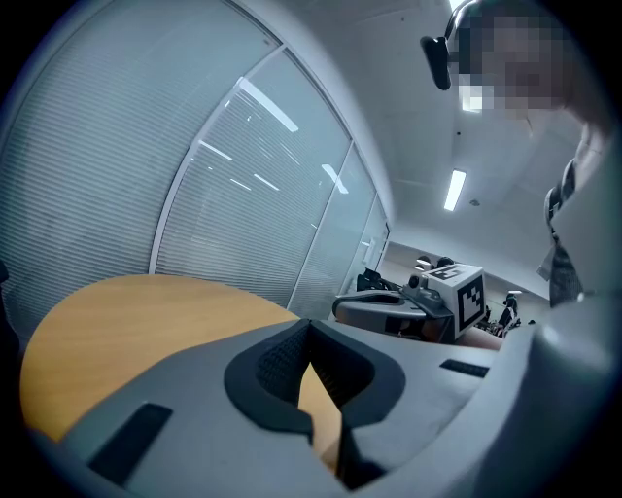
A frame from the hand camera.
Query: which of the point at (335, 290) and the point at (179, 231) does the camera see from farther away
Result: The point at (335, 290)
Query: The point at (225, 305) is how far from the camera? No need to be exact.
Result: 2 ft
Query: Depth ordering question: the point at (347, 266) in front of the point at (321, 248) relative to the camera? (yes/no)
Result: No
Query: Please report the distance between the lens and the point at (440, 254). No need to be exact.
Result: 10 ft
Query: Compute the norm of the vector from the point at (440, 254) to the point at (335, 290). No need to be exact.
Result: 10 ft
